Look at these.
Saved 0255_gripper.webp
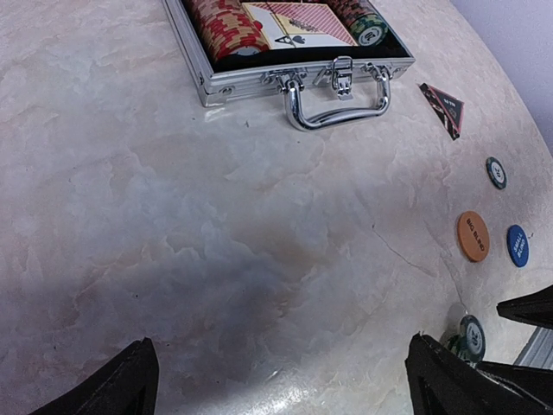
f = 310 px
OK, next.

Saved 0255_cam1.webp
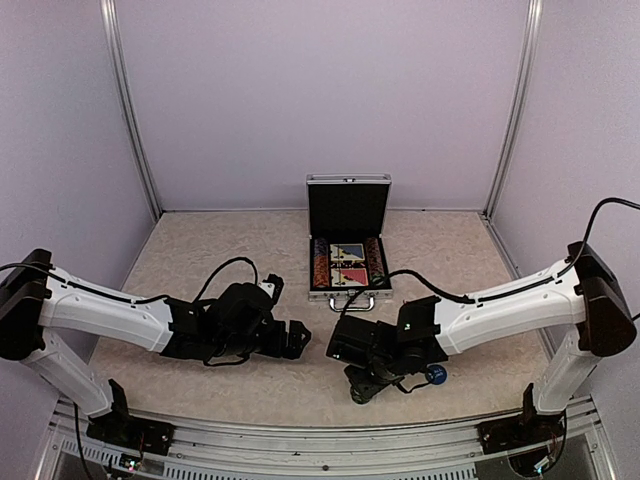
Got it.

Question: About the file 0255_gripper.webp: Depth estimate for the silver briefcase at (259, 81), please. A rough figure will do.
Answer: 19 centimeters

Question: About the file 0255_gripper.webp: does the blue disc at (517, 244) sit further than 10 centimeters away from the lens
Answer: yes

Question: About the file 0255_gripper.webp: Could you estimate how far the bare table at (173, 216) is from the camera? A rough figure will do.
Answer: 17 centimeters

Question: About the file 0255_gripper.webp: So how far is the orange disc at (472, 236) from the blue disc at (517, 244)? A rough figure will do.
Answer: 9 centimeters

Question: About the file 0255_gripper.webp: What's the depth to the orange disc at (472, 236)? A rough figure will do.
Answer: 24 centimeters

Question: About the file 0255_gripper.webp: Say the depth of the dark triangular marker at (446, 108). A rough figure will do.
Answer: 28 centimeters

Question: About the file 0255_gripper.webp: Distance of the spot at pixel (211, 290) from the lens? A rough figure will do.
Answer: 16 centimeters

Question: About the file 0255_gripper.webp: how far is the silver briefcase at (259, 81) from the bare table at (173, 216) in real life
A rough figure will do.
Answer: 11 centimeters

